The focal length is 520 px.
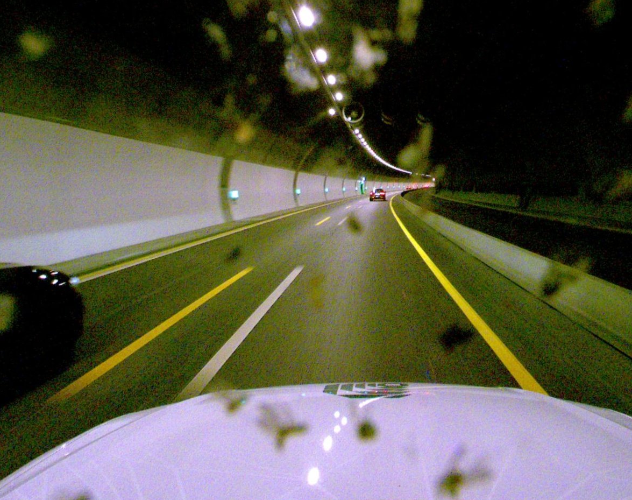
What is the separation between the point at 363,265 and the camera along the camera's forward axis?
10369 millimetres

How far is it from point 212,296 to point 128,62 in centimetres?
780

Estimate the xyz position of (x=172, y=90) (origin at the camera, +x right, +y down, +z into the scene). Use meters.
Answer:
(-4.29, -4.77, 15.71)

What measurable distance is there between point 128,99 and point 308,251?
631cm

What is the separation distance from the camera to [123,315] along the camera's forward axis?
22.3 feet

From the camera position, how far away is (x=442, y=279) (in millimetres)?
8455

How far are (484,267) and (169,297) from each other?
5.51 m

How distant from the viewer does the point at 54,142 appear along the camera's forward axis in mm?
11777

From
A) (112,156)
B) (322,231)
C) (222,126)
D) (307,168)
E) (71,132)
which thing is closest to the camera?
(71,132)

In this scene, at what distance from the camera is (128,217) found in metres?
15.5

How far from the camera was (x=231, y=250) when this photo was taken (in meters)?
13.4

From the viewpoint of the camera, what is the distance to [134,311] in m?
7.00

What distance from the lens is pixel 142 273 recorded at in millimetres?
10228

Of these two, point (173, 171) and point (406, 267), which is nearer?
point (406, 267)

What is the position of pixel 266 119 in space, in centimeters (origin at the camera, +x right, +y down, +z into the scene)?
(-251, -665, 2651)

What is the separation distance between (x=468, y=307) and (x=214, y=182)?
18646mm

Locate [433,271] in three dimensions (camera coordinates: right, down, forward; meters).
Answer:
(2.08, 0.37, 9.15)

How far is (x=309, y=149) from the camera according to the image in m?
43.7

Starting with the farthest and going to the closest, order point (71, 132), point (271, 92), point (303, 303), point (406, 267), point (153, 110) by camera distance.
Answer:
point (271, 92)
point (153, 110)
point (71, 132)
point (406, 267)
point (303, 303)

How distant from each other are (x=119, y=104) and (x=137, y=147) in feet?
7.41

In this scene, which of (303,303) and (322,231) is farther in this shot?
(322,231)

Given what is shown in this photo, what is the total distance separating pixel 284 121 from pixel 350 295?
2385 centimetres

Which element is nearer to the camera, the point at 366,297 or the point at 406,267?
the point at 366,297
